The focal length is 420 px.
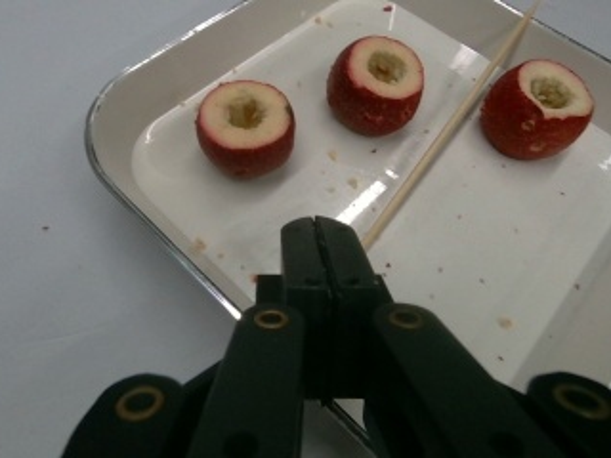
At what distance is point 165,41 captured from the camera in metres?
0.155

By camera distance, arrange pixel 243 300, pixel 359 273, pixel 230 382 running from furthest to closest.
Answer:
1. pixel 243 300
2. pixel 359 273
3. pixel 230 382

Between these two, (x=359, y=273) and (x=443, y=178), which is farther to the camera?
(x=443, y=178)

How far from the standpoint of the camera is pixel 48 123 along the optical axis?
0.132 metres

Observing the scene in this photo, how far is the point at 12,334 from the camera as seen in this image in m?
0.101

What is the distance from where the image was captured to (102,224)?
0.118m

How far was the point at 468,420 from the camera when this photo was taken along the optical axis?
0.050m

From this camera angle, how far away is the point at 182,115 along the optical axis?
0.137 m

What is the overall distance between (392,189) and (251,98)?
0.052 m

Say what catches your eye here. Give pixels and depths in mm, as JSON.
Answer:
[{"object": "tray", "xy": [151, 86], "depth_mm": 128}, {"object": "skewer", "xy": [455, 124], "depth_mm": 150}, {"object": "fruits", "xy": [245, 126], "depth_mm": 122}]

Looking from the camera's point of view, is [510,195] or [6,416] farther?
[510,195]

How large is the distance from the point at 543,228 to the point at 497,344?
0.043 metres

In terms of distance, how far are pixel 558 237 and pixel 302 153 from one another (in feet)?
0.273

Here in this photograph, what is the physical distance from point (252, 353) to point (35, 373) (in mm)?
73

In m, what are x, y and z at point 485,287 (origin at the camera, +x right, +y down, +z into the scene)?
(0.051, 0.017, 0.122)

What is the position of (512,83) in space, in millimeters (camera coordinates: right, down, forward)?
(64, -45, 133)

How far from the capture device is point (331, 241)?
3.53 inches

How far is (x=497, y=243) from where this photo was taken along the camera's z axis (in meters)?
0.130
